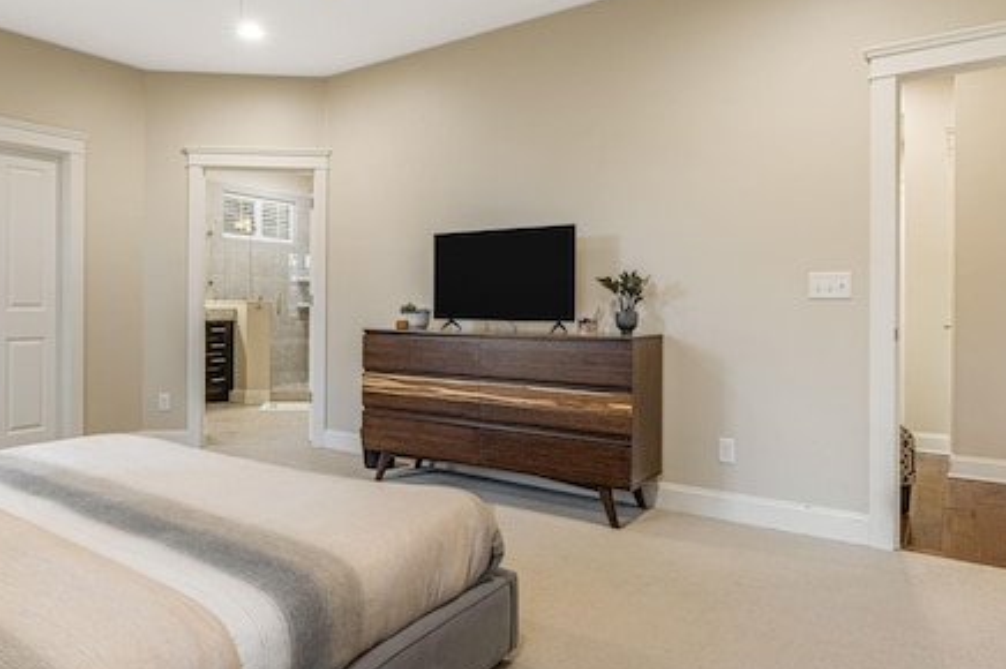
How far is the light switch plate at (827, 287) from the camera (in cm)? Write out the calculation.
Edge pixels: (807, 285), (852, 285)
True span ≈ 20.5 cm
Span in the image = 852 − 807 = 45 px
Focal length ≈ 690 px
Depth = focal length × true span ÷ span in the image = 690 × 20.5 ÷ 45 = 314.3 cm
